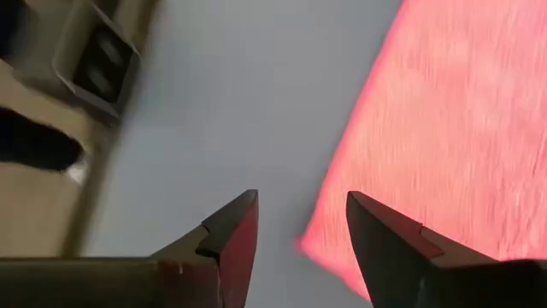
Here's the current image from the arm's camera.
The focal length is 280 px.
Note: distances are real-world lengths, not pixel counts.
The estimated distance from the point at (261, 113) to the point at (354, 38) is 7.8 cm.
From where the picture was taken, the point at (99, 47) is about 15.8 cm away.
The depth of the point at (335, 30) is 18.3 cm.
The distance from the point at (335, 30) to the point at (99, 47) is 14.5 cm.
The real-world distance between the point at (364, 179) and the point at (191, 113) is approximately 11.6 cm.
